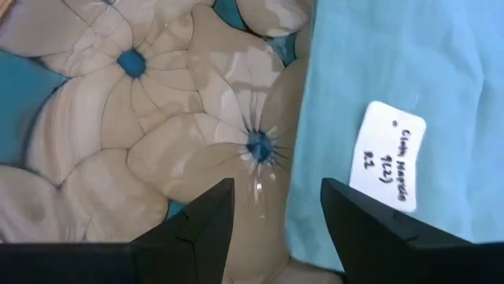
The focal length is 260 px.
Is the small white label seen at <392, 128> positioned right of where the gripper is? Answer in JSON.

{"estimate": true}

As seen in this image, should the gripper go down or up to get clear of the small white label seen at <392, 128>? Answer in JSON.

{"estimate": "down"}

To bring the cloth seen at <406, 54> into line with the stationary gripper, toward which side of the picture should it be moved? Answer in JSON.

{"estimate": "left"}

Should the gripper move up or down in the image if it needs to get closer to the cloth seen at <406, 54>? Answer in JSON.

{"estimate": "up"}

